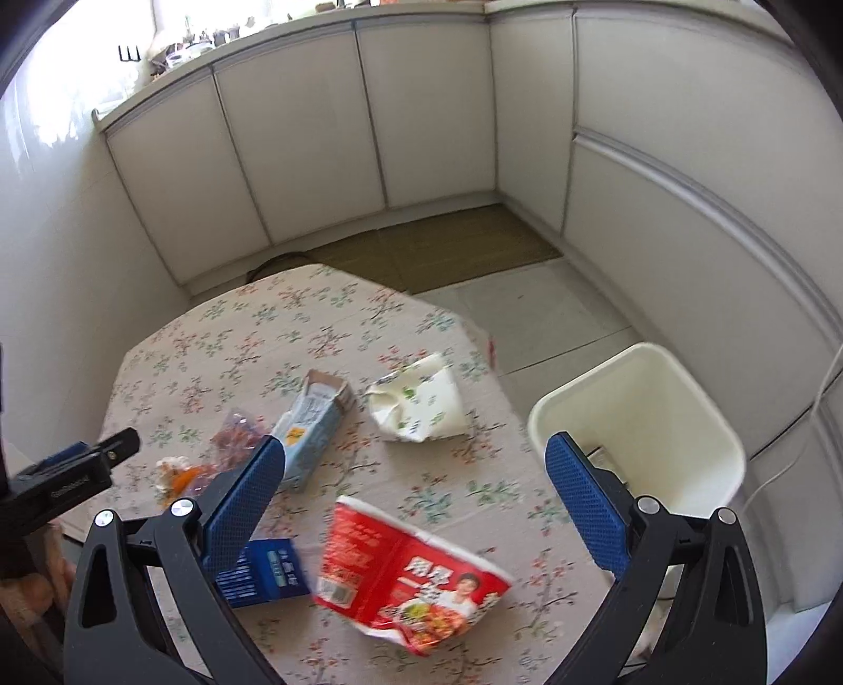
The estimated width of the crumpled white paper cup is eighty-two millimetres.
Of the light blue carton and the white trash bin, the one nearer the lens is the light blue carton.
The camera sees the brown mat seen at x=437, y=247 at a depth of nine hundred seventy-one millimetres.
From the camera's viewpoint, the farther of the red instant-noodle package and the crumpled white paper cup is the crumpled white paper cup.
